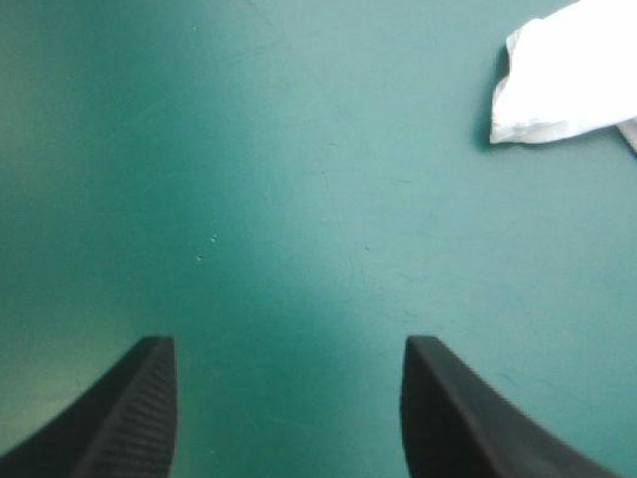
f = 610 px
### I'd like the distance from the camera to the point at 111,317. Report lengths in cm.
34.5 cm

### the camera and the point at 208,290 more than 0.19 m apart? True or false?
true

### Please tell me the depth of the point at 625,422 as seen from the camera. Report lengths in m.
0.334 m

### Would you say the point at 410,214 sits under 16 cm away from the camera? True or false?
false

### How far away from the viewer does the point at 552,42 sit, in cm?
35.0 cm

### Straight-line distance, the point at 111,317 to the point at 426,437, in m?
0.276 m

